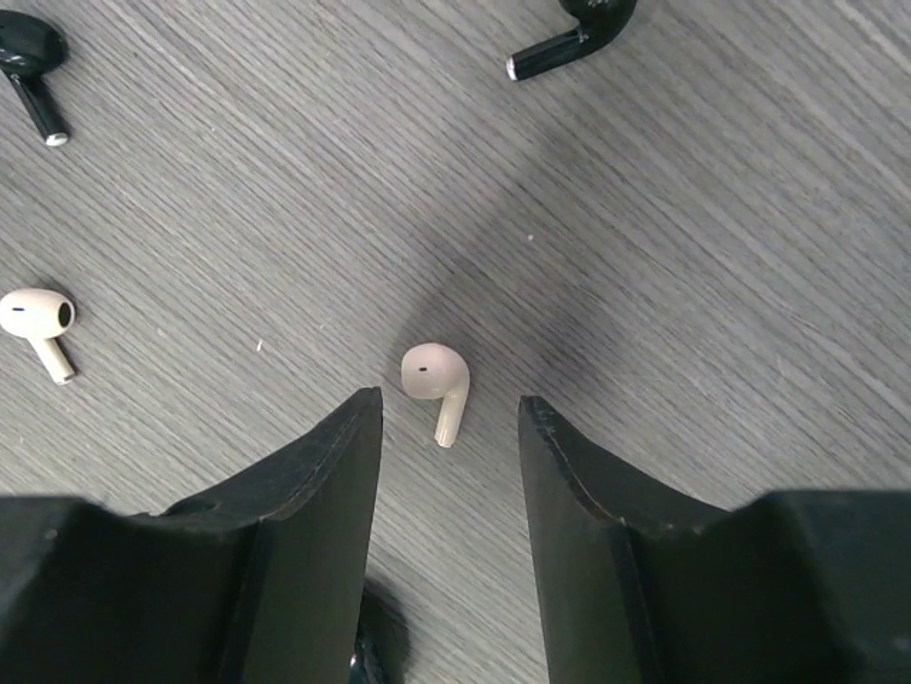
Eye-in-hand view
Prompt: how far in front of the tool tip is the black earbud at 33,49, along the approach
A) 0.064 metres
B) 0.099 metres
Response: A) 0.064 metres

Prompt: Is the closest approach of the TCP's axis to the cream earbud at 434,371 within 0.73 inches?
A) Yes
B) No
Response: A) Yes

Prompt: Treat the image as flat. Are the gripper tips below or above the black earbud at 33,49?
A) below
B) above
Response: A) below

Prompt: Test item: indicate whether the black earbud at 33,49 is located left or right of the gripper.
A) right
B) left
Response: B) left

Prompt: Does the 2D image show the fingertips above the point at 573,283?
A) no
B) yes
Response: A) no

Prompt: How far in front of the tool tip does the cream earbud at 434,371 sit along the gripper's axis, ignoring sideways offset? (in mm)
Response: 7 millimetres

